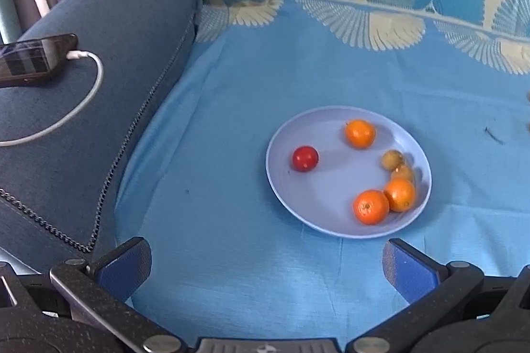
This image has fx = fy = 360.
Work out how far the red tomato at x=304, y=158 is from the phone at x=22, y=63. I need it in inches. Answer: 12.9 inches
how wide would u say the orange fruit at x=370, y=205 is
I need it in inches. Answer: 1.4 inches
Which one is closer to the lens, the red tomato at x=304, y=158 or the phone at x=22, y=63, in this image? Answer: the phone
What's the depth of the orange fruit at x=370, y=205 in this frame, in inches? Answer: 13.7 inches
